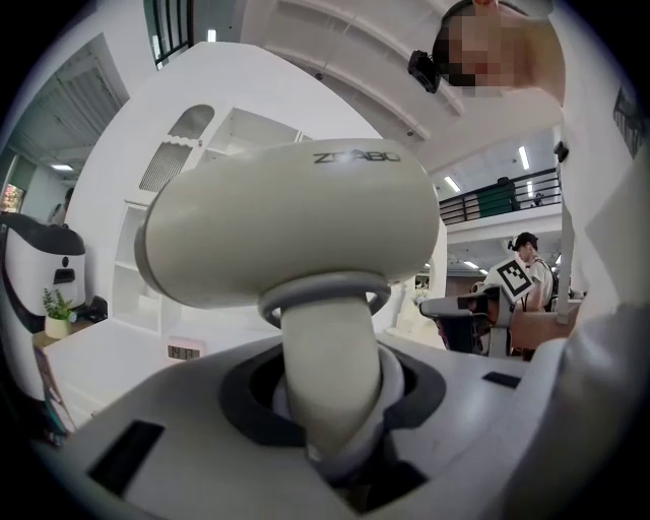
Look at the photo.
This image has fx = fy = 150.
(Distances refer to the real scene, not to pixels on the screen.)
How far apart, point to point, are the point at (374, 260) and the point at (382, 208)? 2.4 cm
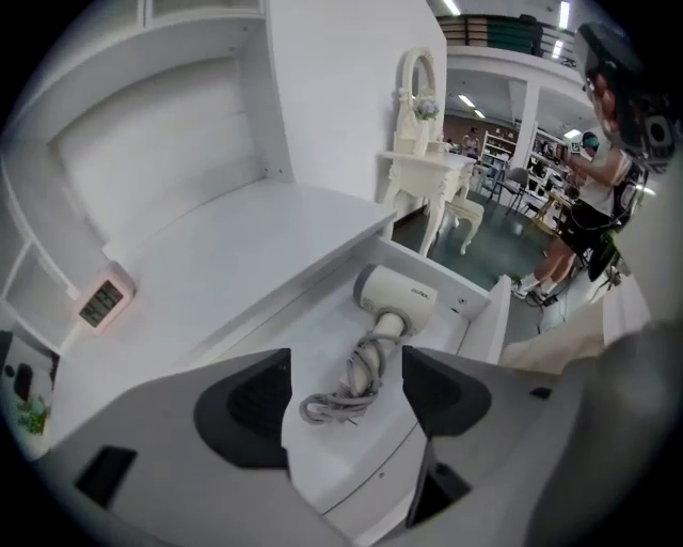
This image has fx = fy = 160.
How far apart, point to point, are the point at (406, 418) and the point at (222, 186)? 80.6 cm
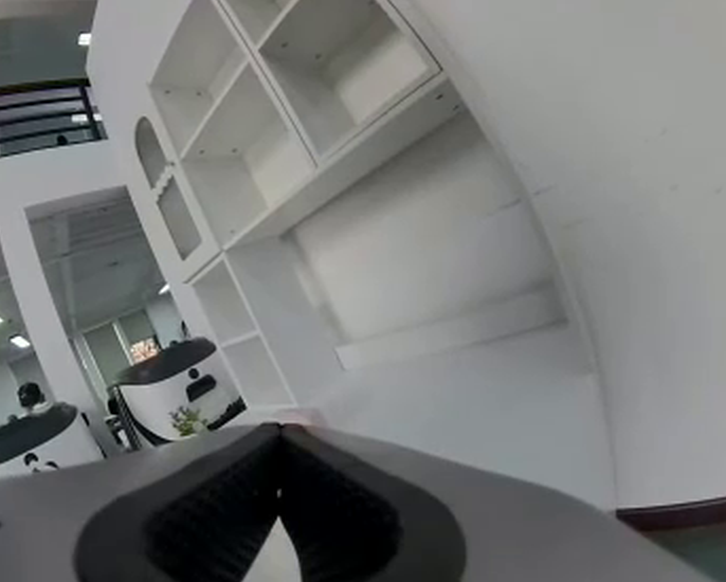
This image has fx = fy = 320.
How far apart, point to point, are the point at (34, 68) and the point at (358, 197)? 507.9 cm
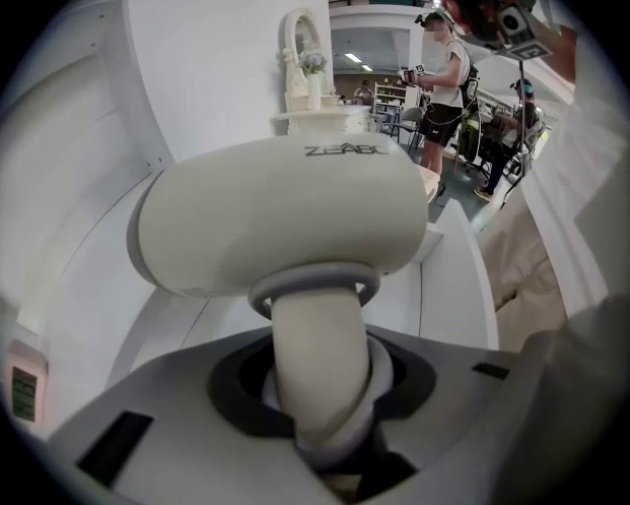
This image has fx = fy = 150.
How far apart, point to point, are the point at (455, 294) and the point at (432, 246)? 8.6 cm
